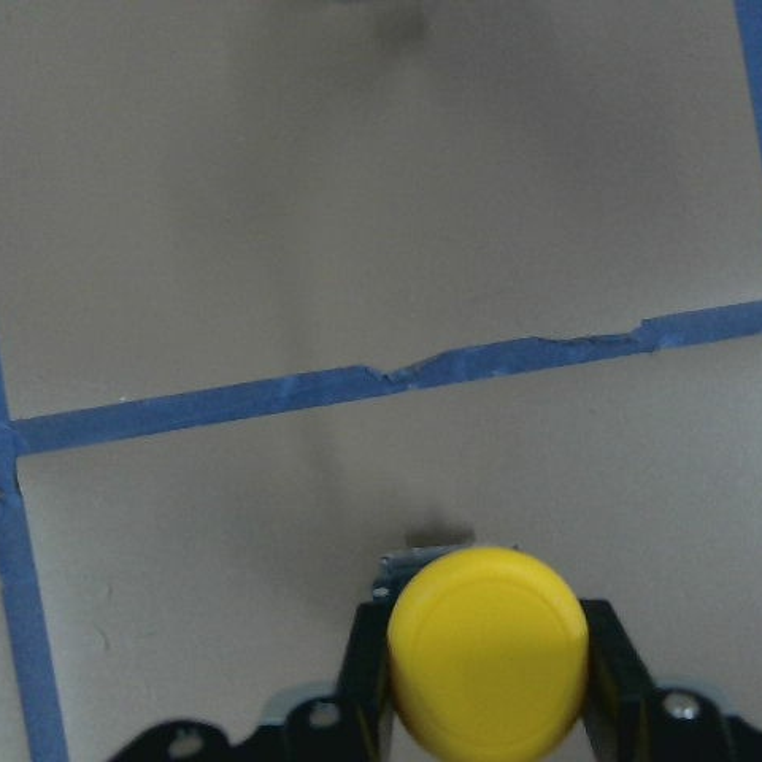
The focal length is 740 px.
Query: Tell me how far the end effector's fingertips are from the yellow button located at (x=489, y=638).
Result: 22 mm
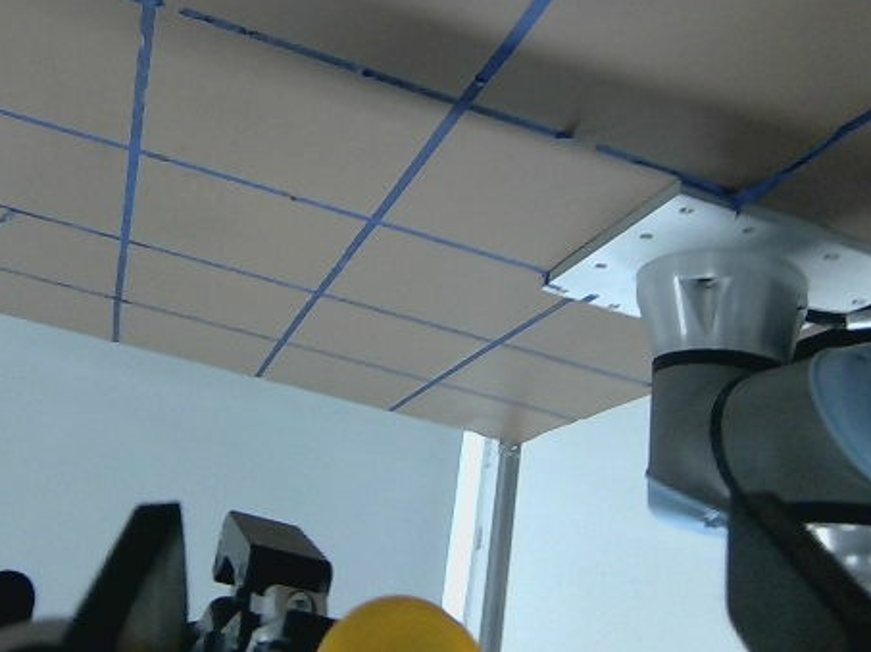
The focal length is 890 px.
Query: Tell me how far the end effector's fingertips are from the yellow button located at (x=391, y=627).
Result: 44 mm
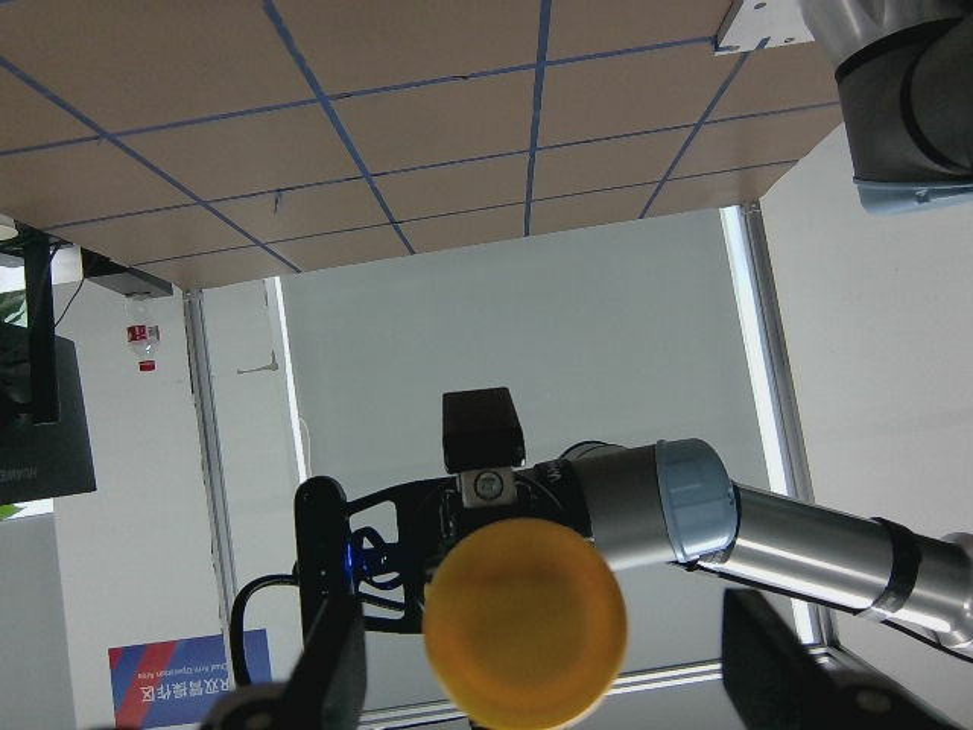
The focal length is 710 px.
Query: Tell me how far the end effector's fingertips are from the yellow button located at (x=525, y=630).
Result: 23 mm
